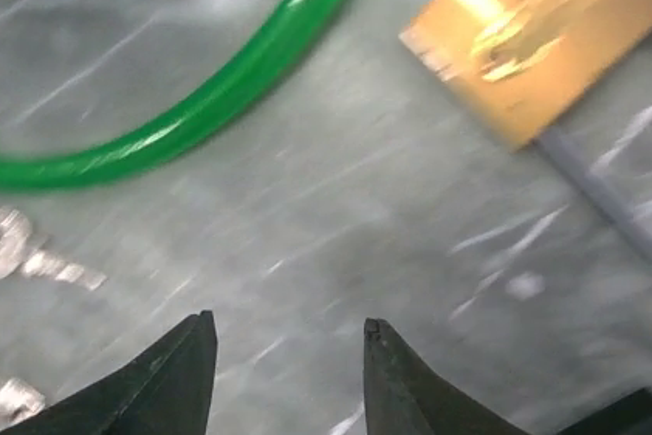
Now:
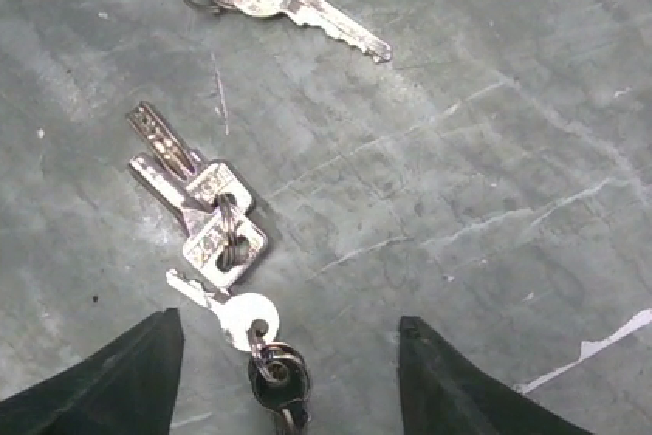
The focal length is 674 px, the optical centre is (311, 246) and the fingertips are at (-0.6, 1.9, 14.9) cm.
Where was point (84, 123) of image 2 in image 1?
out of view
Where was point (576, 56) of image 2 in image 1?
[234, 249]
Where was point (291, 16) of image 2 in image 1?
[25, 270]
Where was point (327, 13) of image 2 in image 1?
[49, 261]
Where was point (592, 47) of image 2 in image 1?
[245, 239]
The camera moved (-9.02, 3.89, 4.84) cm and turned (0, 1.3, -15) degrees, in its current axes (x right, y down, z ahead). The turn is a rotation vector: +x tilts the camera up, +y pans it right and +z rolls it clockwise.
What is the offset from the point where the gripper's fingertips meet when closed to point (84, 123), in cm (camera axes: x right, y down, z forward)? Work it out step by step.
In image 1: out of view, so can't triangulate
Estimated depth ≈ 17.9 cm
Right of the camera = (x - centre x) × depth / focal length = (84 - 311) × 17.9 / 674 = -6.0 cm
Down from the camera = (y - centre y) × depth / focal length = (123 - 246) × 17.9 / 674 = -3.3 cm
Offset = (right, down, depth) - fingertips = (-6.0, -3.3, 17.9) - (-0.6, 1.9, 14.9) = (-5.4, -5.2, 3.0) cm
Is that point where the fingertips would close? no
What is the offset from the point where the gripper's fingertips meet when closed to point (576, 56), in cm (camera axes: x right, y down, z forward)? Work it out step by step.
In image 1: (234, 249)
Lens distortion: small
With the camera's turn undone = (234, 249) rotated by (0, -1.3, 15) degrees = (220, 227)
Parallax in x = 220 - 576 = -356 px
Pixels from centre = 220 - 311 = -91 px
Depth = (focal length × move right - pixels from centre × move ahead) / parallax = (674 × (-9.02) - (-91) × 4.84) / (-356) = (-6079.48 - (-440.44)) / (-356) = -5639.04 / (-356) = 15.8 cm
Right of the camera = (x - centre x) × depth / focal length = (576 - 311) × 15.8 / 674 = 6.2 cm
Down from the camera = (y - centre y) × depth / focal length = (56 - 246) × 15.8 / 674 = -4.5 cm
Offset = (right, down, depth) - fingertips = (6.2, -4.5, 15.8) - (-0.6, 1.9, 14.9) = (6.8, -6.4, 0.9) cm
Is that point where the fingertips would close? no
